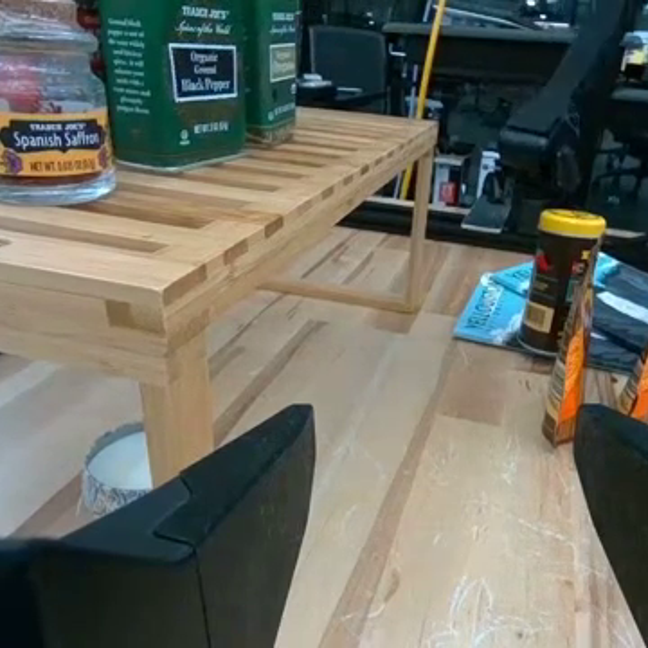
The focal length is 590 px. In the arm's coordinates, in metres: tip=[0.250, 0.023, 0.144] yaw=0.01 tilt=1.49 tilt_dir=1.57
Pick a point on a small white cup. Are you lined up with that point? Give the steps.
Small white cup: at (123, 472)
Going straight down, the gripper lands: below the picture
Error right in the picture ≈ -0.131 m
Error up in the picture ≈ 0.146 m
Picture right, in the arm's axes = (cos(yaw), sin(yaw)) = (cos(0.01), sin(0.01)) = (1.000, 0.010)
Picture up, in the arm's axes = (-sin(yaw), cos(yaw)) = (-0.010, 1.000)
Move = error right * picture right + error up * picture up = -0.131 * (1.000, 0.010) + 0.146 * (-0.010, 1.000) = (-0.132, 0.145) m
New position = tip + move = (0.250, 0.023) + (-0.132, 0.145) = (0.118, 0.168) m
Distance to move = sqrt((-0.132)^2 + 0.145^2) = 0.196 m
Lined up (within 0.02 m)? 0.196 >= 0.02, so no
